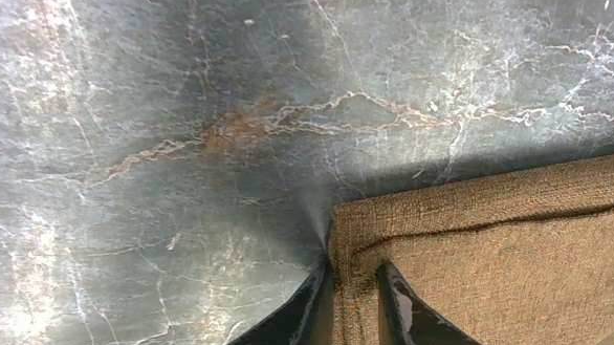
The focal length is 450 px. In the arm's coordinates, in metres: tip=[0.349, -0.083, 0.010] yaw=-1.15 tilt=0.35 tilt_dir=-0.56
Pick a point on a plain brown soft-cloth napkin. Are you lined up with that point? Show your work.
Plain brown soft-cloth napkin: at (578, 258)
Where the gripper would land: (353, 271)
Offset right in the picture: about 0.093 m
Offset up in the picture: about -0.020 m (measured in the arm's xy plane; from this camera angle, the point appears above the landing spot)
Picture right, in the arm's axes = (cos(yaw), sin(yaw)) = (cos(-1.15), sin(-1.15)) = (0.408, -0.913)
Picture up, in the arm's axes = (-sin(yaw), cos(yaw)) = (0.913, 0.408)
Move = offset right * picture right + offset up * picture up = 0.093 * (0.408, -0.913) + (-0.020) * (0.913, 0.408) = (0.020, -0.093) m
Goal = tip + move = (0.349, -0.083) + (0.020, -0.093) = (0.369, -0.176) m
Length of the move = sqrt(0.020^2 + (-0.093)^2) = 0.095 m
Lined up (within 0.02 m)? 0.095 >= 0.02, so no
